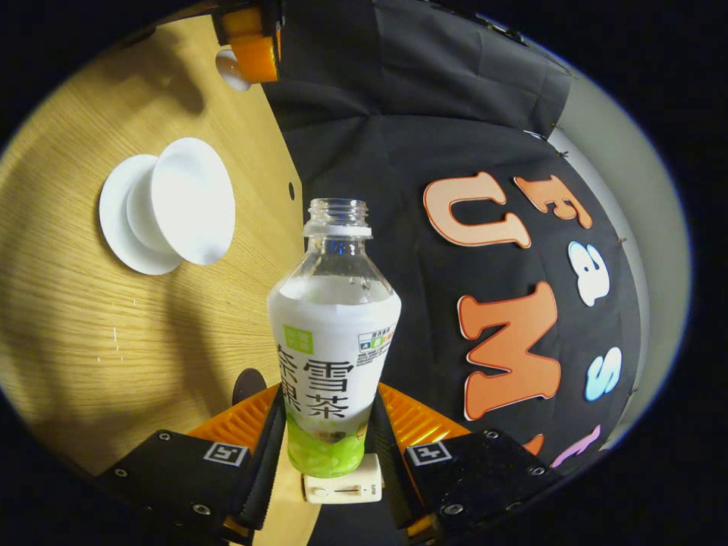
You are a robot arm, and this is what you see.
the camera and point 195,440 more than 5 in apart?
no
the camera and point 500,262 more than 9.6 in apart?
yes
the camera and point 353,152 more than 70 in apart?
no
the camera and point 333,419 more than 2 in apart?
yes
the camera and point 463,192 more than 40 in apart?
no
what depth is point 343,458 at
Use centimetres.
10.9 cm
